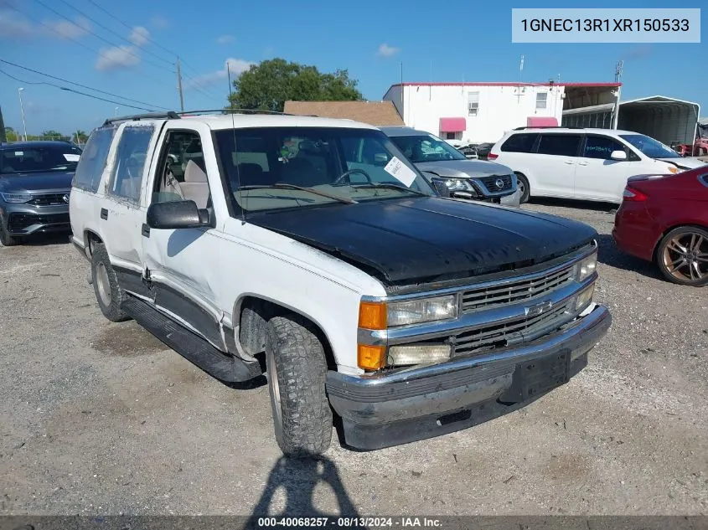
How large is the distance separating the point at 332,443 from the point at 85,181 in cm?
397

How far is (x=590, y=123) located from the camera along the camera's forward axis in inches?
1697

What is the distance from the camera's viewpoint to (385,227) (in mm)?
3254

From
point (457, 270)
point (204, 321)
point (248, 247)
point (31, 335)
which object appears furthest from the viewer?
point (31, 335)

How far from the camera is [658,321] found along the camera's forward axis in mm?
5449

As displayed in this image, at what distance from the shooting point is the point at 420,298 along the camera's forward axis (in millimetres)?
2674

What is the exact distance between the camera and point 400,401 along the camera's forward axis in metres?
2.66

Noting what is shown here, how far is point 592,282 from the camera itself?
364 centimetres

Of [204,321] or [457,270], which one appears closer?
[457,270]

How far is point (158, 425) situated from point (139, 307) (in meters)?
1.49

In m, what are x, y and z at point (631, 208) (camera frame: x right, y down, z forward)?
(3.32, -0.67, 6.86)

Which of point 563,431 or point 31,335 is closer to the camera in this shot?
point 563,431

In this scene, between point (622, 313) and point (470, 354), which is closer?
point (470, 354)

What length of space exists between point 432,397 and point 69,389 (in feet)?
9.95

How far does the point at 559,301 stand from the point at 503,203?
22.4 ft

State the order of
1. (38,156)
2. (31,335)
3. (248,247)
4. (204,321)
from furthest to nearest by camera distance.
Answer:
(38,156) > (31,335) > (204,321) > (248,247)

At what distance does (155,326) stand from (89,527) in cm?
186

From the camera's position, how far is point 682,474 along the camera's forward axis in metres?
3.13

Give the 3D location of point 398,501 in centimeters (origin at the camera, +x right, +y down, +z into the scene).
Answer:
(23, 123, 297)

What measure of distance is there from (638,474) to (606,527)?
54 cm

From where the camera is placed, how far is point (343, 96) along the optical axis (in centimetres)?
6919

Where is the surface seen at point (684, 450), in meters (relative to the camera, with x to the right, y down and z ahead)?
(1.93, 1.09, 3.35)

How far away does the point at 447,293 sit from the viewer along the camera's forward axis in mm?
2730
